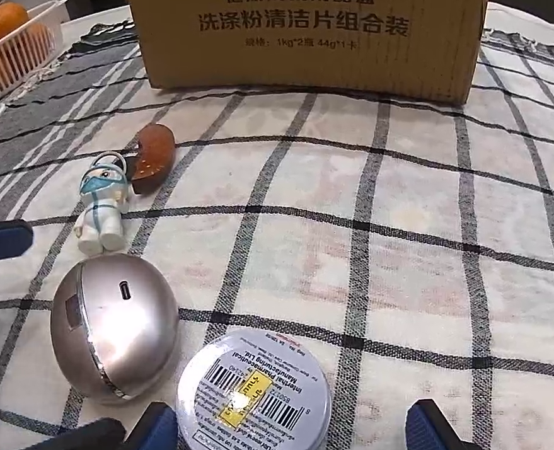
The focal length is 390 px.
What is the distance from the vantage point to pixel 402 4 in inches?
7.69

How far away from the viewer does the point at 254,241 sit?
0.573ft

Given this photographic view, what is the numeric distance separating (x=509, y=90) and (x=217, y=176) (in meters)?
0.247

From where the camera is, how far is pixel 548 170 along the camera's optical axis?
0.652 feet

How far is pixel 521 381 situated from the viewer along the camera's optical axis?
11.8cm

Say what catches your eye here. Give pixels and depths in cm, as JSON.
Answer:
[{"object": "tablecloth", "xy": [536, 281], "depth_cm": 14.7}]

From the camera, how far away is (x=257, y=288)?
157 millimetres

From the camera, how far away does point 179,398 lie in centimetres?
11.0

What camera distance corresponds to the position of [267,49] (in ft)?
0.790

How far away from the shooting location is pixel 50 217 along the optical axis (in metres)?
0.205

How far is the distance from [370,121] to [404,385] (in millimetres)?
165

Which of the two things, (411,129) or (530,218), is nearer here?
(530,218)

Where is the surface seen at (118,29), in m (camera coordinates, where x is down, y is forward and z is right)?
(-0.291, 0.475, -0.222)

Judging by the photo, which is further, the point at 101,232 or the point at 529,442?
the point at 101,232

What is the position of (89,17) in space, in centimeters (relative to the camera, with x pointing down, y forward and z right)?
(-41.9, 61.1, -35.4)

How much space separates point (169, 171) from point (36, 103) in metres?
0.247

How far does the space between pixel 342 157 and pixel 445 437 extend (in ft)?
0.515

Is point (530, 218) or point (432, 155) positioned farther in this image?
point (432, 155)
